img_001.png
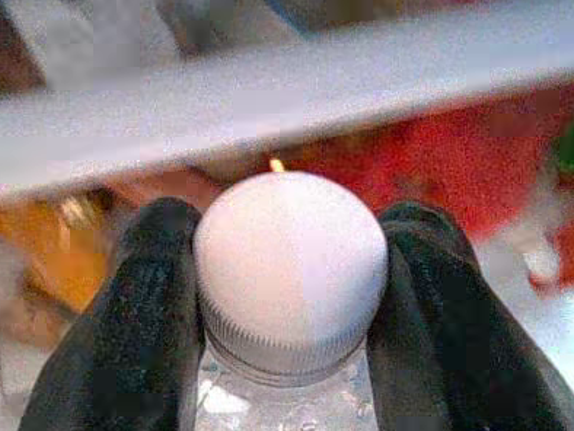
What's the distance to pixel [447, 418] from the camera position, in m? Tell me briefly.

0.063 m or so.

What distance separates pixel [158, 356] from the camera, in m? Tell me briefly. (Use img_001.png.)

About 0.063 m from the camera.

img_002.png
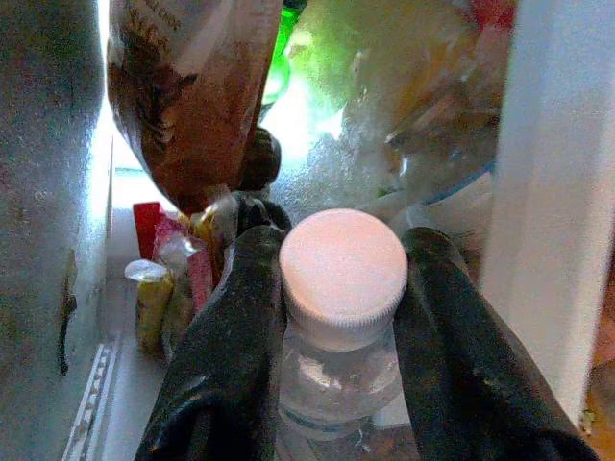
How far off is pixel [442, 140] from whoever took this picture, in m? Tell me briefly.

0.262 m from the camera.

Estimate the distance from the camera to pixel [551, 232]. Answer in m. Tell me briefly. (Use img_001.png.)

Depth: 0.423 m.

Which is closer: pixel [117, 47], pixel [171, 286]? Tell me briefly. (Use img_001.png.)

Going with pixel [171, 286].

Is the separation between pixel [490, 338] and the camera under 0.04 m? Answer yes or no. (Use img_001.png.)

no

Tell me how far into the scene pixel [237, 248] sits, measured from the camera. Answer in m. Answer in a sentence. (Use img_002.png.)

Its depth is about 0.086 m.

